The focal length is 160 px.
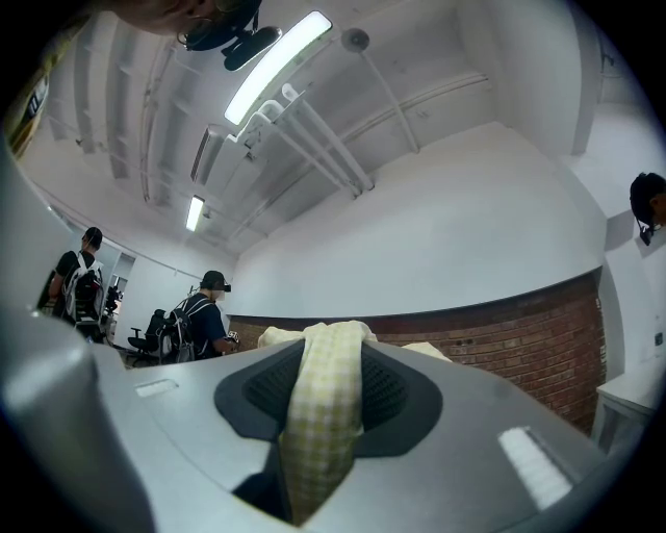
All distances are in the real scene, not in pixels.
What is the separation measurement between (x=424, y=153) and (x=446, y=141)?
31.4cm

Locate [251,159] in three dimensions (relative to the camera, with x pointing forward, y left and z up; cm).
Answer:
(142.0, 89.6, 114.0)

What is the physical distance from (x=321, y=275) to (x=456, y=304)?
130.4cm

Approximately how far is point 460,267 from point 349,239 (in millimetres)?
1067

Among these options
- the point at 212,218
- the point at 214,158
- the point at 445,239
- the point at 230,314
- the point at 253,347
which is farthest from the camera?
the point at 230,314

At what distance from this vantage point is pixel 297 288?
194.4 cm

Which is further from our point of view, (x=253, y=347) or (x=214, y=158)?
(x=253, y=347)

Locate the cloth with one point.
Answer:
(325, 401)

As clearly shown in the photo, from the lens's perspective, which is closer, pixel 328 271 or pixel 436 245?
pixel 436 245

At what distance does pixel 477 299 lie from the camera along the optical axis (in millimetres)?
768

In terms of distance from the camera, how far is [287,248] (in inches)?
96.48

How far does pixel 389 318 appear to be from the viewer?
1197 millimetres

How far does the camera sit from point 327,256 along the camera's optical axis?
1.785 m

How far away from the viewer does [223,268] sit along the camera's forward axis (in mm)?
3771

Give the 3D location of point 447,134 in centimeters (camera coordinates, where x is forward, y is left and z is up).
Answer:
(122.9, -129.5, 145.8)

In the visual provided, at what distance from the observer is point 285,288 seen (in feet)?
6.913

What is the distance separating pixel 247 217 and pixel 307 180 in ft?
5.341

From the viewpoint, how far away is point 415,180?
4.452ft
